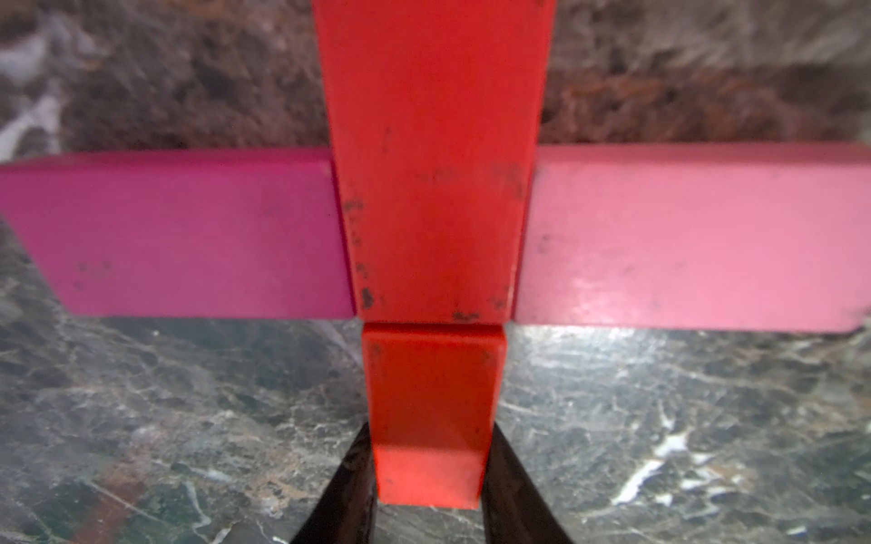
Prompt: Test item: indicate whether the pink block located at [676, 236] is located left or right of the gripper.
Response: right

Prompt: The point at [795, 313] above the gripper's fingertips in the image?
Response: yes

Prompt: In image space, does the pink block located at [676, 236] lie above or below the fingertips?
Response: above

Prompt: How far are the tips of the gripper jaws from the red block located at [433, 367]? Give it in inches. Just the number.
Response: 2

